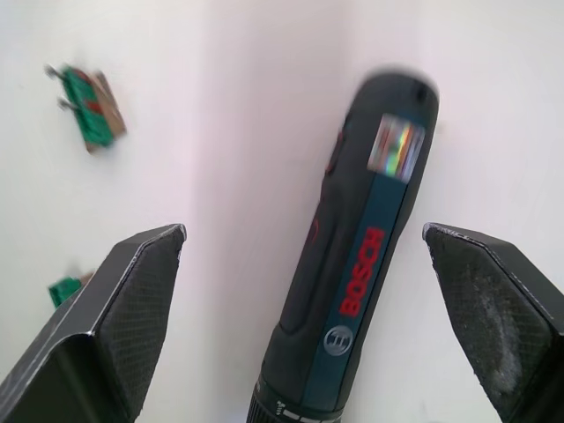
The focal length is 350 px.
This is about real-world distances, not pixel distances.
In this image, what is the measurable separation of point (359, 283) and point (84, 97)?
15.9 centimetres

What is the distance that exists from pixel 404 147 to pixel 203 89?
0.106m

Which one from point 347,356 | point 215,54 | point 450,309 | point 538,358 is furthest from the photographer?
point 215,54

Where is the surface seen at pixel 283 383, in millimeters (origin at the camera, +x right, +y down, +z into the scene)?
(0, 66, 131)

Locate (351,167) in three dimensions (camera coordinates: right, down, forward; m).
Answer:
(0.025, -0.015, 0.127)

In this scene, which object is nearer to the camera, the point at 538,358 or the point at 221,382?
the point at 538,358

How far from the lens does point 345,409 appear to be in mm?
137

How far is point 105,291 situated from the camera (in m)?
0.064

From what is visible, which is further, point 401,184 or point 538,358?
point 401,184

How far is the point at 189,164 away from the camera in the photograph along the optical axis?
0.175 metres

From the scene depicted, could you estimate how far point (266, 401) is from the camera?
0.135 metres

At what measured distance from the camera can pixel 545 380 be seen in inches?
2.34

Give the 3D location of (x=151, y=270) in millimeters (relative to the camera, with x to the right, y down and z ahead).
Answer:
(-29, 13, 77)

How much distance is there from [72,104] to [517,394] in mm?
206

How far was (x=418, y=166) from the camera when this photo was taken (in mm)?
125

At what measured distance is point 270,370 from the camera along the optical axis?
137 millimetres

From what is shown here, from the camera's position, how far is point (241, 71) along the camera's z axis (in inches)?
6.78

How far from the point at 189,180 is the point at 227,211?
27 mm

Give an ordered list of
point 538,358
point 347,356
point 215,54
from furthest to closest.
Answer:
1. point 215,54
2. point 347,356
3. point 538,358

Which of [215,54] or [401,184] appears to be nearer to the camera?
[401,184]

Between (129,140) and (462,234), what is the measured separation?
0.164m

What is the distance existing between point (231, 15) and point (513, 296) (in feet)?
0.570

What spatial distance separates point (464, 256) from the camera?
82 millimetres
